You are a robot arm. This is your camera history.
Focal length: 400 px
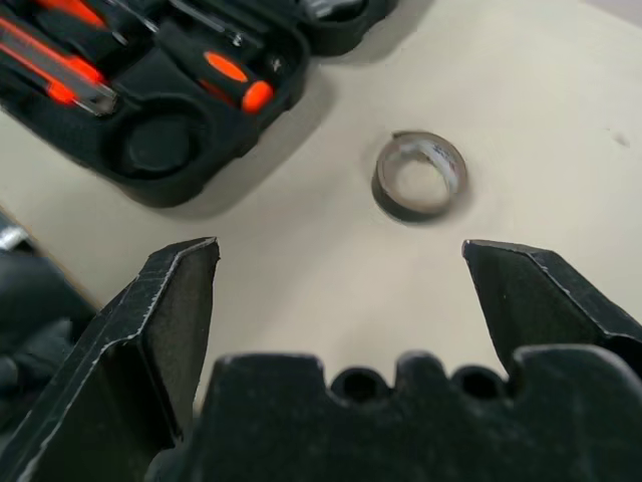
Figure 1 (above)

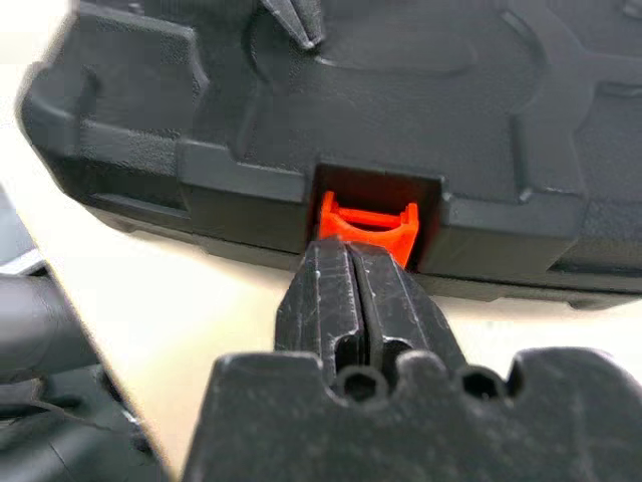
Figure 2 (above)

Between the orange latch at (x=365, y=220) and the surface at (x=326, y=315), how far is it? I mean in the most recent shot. 4.1 centimetres
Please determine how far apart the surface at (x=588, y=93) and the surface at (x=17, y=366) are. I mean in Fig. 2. 42.2 centimetres
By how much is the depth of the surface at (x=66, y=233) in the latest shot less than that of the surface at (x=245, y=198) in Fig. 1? 6.9 centimetres
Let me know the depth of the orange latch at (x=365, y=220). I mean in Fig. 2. 10.1 centimetres
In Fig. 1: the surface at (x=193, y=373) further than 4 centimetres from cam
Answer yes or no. yes
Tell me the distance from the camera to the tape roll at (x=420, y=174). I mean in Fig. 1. 23.3 centimetres
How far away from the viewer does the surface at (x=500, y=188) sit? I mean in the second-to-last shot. 23.1 centimetres
